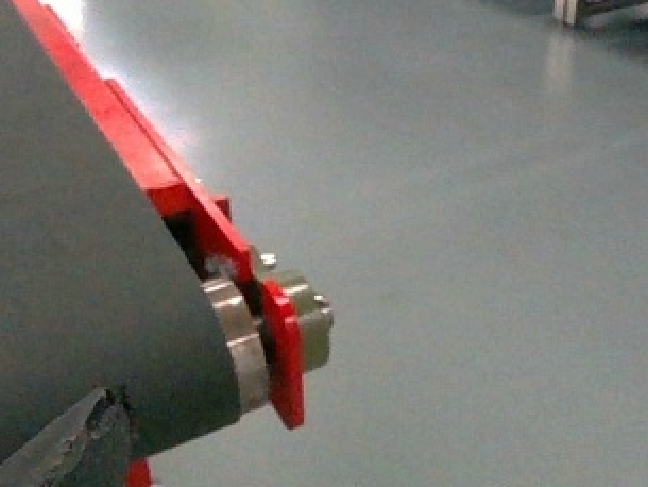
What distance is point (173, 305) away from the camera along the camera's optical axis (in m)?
0.494

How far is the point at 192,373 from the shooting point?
1.569 feet

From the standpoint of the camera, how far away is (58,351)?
460 mm

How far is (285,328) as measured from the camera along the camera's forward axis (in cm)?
48.6

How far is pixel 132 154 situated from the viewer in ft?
2.147

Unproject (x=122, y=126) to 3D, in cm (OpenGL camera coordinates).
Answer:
(-16.1, 9.4, -70.0)

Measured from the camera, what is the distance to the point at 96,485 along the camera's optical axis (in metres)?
0.090

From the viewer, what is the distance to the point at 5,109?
735 mm

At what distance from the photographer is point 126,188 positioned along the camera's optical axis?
603 millimetres

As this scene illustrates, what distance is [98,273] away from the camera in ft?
1.690
